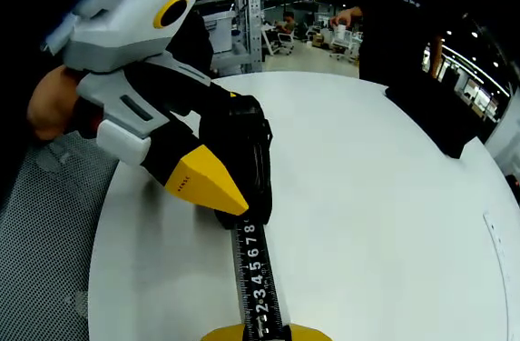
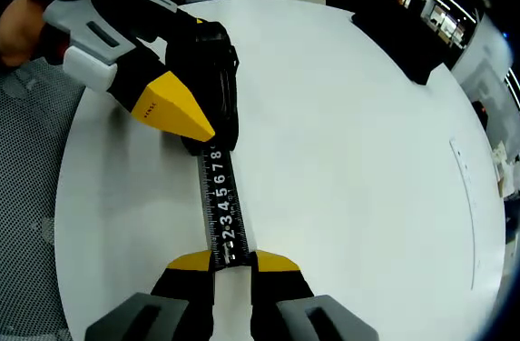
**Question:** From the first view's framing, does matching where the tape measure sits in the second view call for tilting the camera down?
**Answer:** Yes

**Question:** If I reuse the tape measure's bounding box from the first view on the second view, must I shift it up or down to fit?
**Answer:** Up

